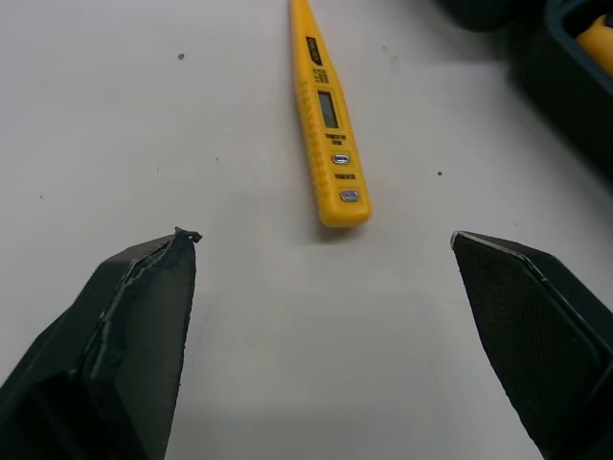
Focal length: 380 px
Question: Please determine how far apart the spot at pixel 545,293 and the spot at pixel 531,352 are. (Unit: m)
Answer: ~0.012 metres.

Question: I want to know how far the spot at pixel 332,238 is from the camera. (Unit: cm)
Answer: ~13.9 centimetres.

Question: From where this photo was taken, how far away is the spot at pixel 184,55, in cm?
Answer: ~17.2 centimetres.

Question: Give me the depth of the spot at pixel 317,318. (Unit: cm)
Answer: ~13.0 centimetres.

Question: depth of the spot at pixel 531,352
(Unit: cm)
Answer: ~7.0 centimetres.

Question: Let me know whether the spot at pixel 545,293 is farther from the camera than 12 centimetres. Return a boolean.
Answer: False

